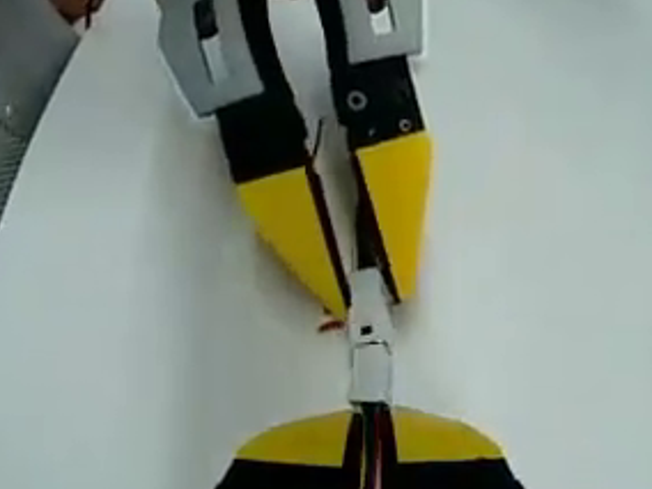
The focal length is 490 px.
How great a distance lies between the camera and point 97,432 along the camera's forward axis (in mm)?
142

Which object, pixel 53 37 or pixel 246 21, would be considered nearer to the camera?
pixel 246 21

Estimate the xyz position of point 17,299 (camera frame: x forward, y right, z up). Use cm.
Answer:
(17.3, -12.9, -2.6)

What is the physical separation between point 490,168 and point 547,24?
0.472ft

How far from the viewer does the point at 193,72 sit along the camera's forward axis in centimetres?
13.1

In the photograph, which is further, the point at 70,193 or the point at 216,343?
the point at 70,193

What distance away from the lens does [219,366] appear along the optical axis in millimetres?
154

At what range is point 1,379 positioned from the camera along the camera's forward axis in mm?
153

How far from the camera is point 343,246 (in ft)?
0.58

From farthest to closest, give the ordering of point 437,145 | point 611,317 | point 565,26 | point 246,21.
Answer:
point 565,26 > point 437,145 > point 611,317 > point 246,21

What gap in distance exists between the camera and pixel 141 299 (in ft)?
0.56

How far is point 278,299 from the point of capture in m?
0.17

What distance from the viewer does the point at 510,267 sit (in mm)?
166

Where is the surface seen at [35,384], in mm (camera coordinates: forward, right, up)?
(152, -108, -54)

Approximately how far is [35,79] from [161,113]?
0.404 feet

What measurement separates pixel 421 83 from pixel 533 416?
0.17m

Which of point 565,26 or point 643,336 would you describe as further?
point 565,26

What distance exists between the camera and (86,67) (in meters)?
0.27

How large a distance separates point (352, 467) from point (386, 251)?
0.07 meters

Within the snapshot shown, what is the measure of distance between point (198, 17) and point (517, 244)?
0.14 meters

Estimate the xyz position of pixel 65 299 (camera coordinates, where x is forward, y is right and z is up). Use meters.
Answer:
(0.172, -0.103, -0.024)

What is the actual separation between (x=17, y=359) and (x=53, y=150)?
116 mm

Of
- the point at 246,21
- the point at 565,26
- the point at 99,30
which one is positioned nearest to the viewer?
the point at 246,21
